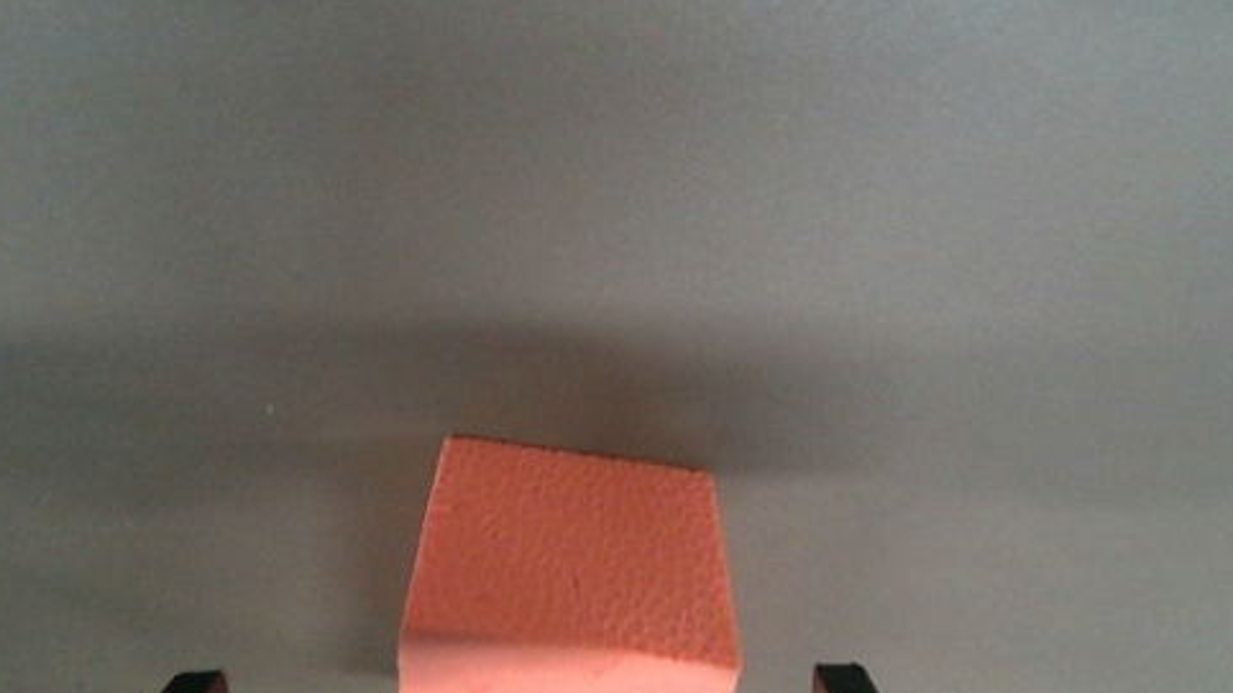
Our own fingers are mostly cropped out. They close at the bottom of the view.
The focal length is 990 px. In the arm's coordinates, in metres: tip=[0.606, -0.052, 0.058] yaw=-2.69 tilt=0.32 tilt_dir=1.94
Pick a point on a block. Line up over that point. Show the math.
Block: at (569, 661)
Going straight down, the gripper lands at: (526, 671)
Offset right in the picture: about 0.007 m
Offset up in the picture: about 0.002 m
Picture right, in the arm's axes = (cos(yaw), sin(yaw)) = (cos(-2.69), sin(-2.69)) = (-0.900, -0.436)
Picture up, in the arm's axes = (-sin(yaw), cos(yaw)) = (0.436, -0.900)
Move = offset right * picture right + offset up * picture up = 0.007 * (-0.900, -0.436) + 0.002 * (0.436, -0.900) = (-0.005, -0.005) m
Target = tip + move = (0.606, -0.052) + (-0.005, -0.005) = (0.601, -0.057) m
Length of the move = sqrt((-0.005)^2 + (-0.005)^2) = 0.007 m
Lined up before moving (within 0.02 m)? 0.007 < 0.02, so yes
